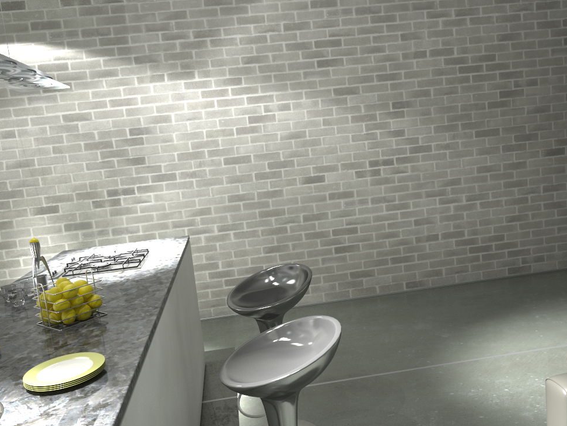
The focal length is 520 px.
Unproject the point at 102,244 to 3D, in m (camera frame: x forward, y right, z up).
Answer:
(4.72, -1.65, -0.29)

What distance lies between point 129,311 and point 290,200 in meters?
2.95

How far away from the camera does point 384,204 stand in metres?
4.98

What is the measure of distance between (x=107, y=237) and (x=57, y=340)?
3.04 m

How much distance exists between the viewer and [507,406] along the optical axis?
287cm

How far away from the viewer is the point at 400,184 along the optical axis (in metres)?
4.98

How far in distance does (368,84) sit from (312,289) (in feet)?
6.60

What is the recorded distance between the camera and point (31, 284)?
2.47 meters

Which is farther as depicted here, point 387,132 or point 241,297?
point 387,132

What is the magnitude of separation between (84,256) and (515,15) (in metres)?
4.39

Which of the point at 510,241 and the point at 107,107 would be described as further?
the point at 510,241

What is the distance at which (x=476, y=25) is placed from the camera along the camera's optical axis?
16.0ft

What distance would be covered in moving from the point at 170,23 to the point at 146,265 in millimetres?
2570

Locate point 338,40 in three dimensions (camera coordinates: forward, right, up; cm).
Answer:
(474, 50, 158)

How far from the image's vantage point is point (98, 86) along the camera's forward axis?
455cm

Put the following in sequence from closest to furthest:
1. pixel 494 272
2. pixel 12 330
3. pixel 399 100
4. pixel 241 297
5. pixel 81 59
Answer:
pixel 12 330 < pixel 241 297 < pixel 81 59 < pixel 399 100 < pixel 494 272

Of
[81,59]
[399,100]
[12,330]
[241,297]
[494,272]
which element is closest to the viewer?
[12,330]

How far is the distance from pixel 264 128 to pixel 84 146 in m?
1.61

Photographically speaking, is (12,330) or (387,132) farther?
(387,132)

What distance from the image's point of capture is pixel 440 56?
4.87 m

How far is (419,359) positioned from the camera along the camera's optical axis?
3.58 m

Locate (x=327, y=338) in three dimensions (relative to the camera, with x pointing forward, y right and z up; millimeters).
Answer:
(1842, 157, -445)

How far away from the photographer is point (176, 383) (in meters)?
2.25
